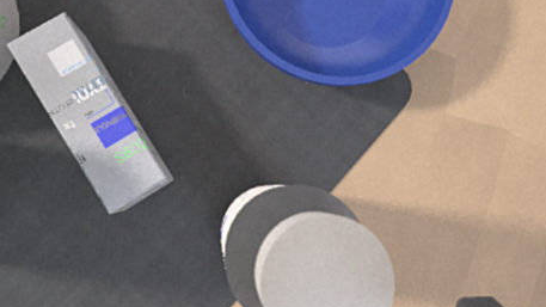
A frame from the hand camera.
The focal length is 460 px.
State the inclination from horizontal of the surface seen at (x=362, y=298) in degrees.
0°
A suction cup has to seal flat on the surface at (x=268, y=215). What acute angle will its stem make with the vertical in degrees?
70°
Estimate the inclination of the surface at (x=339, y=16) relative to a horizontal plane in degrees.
0°
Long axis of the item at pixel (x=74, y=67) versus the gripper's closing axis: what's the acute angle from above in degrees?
60°
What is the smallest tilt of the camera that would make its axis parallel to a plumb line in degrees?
8°
